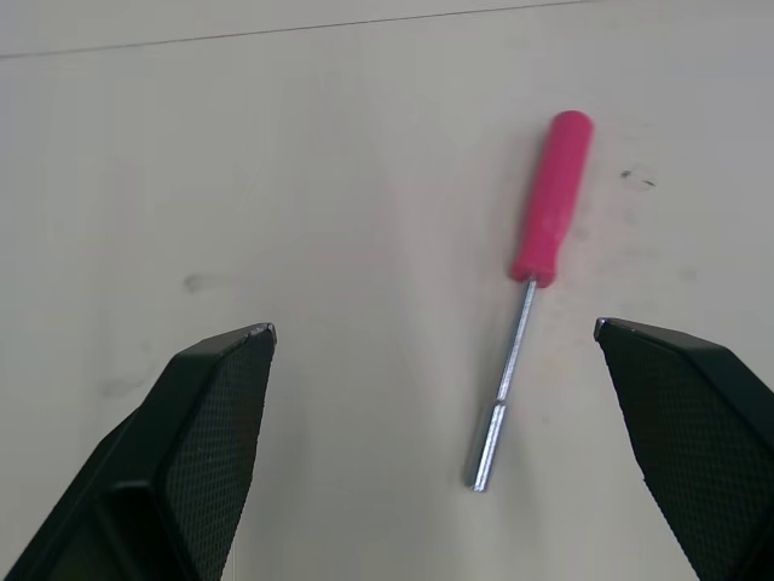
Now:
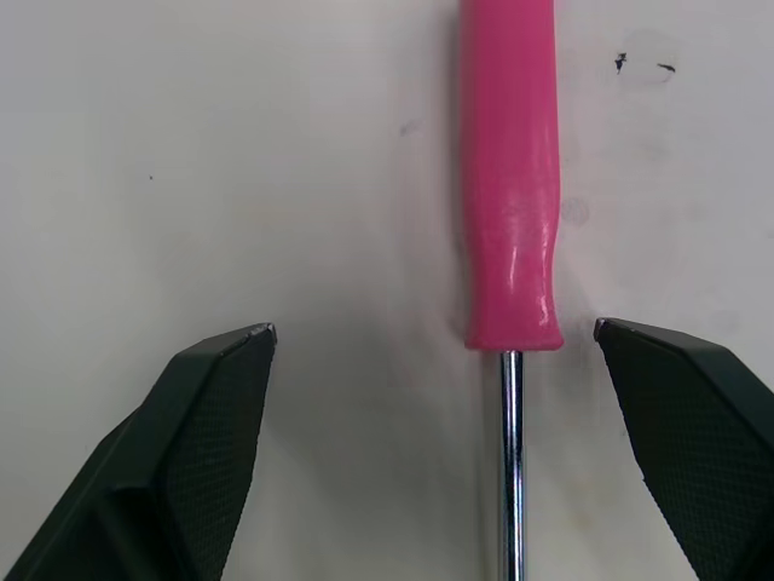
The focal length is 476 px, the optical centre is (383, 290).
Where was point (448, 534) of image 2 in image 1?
[493, 352]
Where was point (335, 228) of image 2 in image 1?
[481, 201]
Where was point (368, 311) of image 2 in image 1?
[485, 241]
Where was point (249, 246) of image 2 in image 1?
[439, 197]
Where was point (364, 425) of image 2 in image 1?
[467, 290]
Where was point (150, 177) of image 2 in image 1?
[404, 156]
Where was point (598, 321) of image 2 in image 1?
on the gripper
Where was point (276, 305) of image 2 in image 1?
[443, 225]
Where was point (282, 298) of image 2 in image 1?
[447, 223]
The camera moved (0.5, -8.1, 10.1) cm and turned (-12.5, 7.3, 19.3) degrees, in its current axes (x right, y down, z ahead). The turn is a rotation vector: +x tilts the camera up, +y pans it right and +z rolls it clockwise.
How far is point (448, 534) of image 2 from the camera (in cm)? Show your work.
In image 1: (493, 352)
Lens distortion: small
With the camera's turn undone = (493, 352) rotated by (12.5, -7.3, -19.3) degrees = (428, 220)
Shift in y = 220 − 534 = -314 px
Pixels from centre = 220 − 290 = -70 px
Depth = (focal length × move down − pixels from centre × move ahead) ÷ shift = (476 × (-8.1) − (-70) × 10.1) ÷ (-314) = (-3855.6 − (-707)) ÷ (-314) = -3148.6 ÷ (-314) = 10.0 cm
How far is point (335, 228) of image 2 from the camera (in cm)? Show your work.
In image 1: (481, 201)
Lens distortion: small
With the camera's turn undone = (481, 201) rotated by (12.5, -7.3, -19.3) degrees = (370, 71)
Shift in y = 71 − 228 = -157 px
Pixels from centre = 71 − 290 = -219 px
Depth = (focal length × move down − pixels from centre × move ahead) ÷ shift = (476 × (-8.1) − (-219) × 10.1) ÷ (-157) = (-3855.6 − (-2211.9)) ÷ (-157) = -1643.7 ÷ (-157) = 10.5 cm
